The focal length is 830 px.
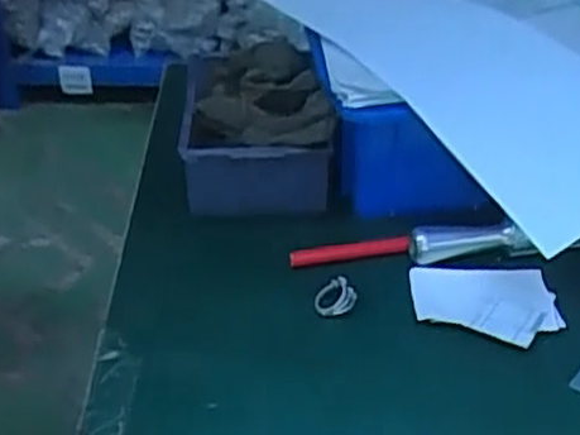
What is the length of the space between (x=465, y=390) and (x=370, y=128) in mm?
164

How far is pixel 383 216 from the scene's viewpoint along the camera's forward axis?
21.10 inches

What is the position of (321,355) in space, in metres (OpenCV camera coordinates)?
(0.017, 0.073, 0.435)

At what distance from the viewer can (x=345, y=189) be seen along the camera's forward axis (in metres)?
0.523

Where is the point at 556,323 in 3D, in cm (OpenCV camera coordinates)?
(14.6, 5.8, 44.7)

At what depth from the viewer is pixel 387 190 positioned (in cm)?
51.8

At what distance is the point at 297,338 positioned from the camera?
1.472 feet

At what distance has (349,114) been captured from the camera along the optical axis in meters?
0.497

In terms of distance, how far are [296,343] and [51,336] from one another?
4.112 feet

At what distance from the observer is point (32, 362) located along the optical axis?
1.625 meters

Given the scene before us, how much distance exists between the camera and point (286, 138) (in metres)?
0.529

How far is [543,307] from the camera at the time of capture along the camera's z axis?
0.452 m

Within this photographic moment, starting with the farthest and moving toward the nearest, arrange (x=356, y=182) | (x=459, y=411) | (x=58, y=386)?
1. (x=58, y=386)
2. (x=356, y=182)
3. (x=459, y=411)

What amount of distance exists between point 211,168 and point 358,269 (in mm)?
124

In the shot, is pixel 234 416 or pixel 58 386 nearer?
pixel 234 416

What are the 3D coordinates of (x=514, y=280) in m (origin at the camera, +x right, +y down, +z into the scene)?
(0.130, 0.036, 0.475)

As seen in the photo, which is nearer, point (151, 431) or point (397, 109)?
point (151, 431)

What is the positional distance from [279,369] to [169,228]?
0.194 meters

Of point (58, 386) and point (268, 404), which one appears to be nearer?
point (268, 404)

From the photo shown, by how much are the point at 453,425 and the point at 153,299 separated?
21.1cm

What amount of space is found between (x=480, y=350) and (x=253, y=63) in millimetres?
293

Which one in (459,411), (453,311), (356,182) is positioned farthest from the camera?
(356,182)

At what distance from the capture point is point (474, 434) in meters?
0.390
